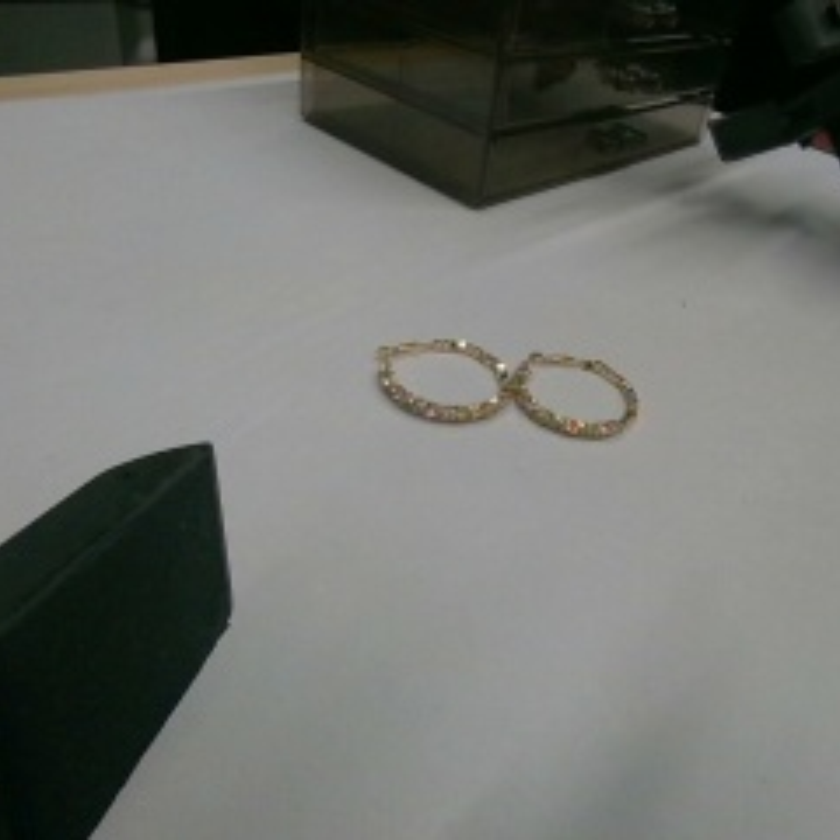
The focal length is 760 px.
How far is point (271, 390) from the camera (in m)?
0.234
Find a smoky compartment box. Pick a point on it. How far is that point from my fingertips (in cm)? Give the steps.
Where the fingertips would meet: pixel (593, 470), depth ≈ 11.4 cm
Smoky compartment box: pixel (509, 96), depth ≈ 33.6 cm
Ahead = object depth - fingertip depth = 33.6 - 11.4 = 22.2 cm
Right of the fingertips ≈ -1.8 cm
Down from the fingertips ≈ -15.1 cm
Distance = √(ahead² + right² + down²) = √(22.2² + (-1.8)² + (-15.1)²) = 26.9 cm
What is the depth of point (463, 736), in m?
0.159
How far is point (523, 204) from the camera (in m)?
0.381
